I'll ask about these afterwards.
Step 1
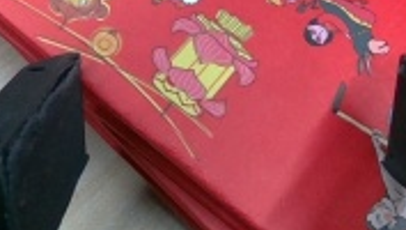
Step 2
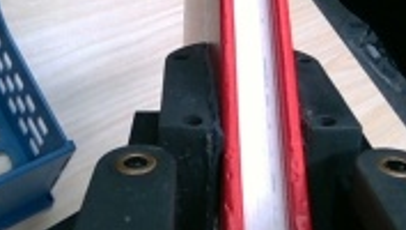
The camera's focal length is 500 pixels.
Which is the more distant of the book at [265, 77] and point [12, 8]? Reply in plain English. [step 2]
Between the book at [265, 77] and point [12, 8], the one lying at greater depth is point [12, 8].
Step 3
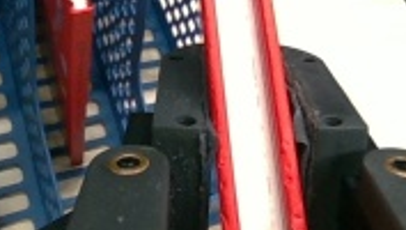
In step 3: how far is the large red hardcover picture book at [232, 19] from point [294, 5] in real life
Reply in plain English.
The segment joining point [294, 5] and the large red hardcover picture book at [232, 19] has a length of 56.9 centimetres.
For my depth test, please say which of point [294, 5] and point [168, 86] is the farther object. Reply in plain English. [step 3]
Checking point [294, 5] against point [168, 86], the farther from the camera turns out to be point [294, 5].
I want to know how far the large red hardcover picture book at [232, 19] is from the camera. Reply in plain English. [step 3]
The distance between the camera and the large red hardcover picture book at [232, 19] comes out to 9.1 centimetres.
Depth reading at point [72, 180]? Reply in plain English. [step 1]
From where the picture was taken, point [72, 180] is about 8.6 centimetres away.
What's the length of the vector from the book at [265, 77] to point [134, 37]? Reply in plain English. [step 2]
The segment joining the book at [265, 77] and point [134, 37] has a length of 38.4 centimetres.
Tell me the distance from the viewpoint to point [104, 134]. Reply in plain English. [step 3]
In camera coordinates, point [104, 134] has a depth of 47.9 centimetres.
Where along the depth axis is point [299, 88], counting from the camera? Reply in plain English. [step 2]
The range from the camera to point [299, 88] is 9.4 centimetres.
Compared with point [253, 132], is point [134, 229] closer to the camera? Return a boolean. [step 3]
true
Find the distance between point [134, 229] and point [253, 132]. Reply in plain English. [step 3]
Between point [134, 229] and point [253, 132], the distance is 3.2 centimetres.
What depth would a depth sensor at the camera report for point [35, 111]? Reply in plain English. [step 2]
The range from the camera to point [35, 111] is 31.9 centimetres.
